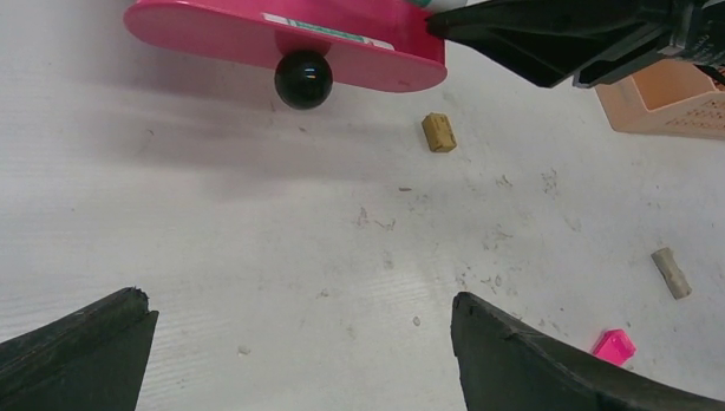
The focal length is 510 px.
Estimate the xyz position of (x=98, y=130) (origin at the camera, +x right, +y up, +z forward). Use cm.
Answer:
(-16.6, 4.7, 31.0)

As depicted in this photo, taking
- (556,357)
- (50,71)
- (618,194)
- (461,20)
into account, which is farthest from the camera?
(618,194)

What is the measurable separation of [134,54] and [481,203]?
310 millimetres

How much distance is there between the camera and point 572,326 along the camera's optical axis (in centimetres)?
47.0

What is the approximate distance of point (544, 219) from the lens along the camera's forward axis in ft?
1.68

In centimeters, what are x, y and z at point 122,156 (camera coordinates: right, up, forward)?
(-15.1, 3.1, 31.2)

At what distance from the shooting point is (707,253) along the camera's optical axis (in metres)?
0.66

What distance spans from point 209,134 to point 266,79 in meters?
0.07

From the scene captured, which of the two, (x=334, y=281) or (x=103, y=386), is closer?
(x=103, y=386)

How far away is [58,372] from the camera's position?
90 millimetres

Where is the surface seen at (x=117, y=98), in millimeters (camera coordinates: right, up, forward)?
(-160, 70, 326)

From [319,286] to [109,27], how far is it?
22.9 centimetres

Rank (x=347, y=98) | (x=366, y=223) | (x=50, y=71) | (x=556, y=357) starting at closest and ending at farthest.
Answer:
(x=556, y=357) → (x=50, y=71) → (x=366, y=223) → (x=347, y=98)

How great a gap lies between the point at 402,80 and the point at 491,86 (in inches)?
10.84

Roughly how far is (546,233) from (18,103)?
44.6cm

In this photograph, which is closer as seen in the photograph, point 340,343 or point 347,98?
point 340,343

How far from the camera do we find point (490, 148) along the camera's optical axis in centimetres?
51.3

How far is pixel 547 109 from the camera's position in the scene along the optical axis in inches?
23.43

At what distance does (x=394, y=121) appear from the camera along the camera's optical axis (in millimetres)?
456

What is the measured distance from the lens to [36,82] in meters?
0.30

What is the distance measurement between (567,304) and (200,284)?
339 millimetres

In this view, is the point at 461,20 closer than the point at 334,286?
Yes

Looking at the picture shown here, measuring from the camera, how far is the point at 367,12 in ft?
1.03
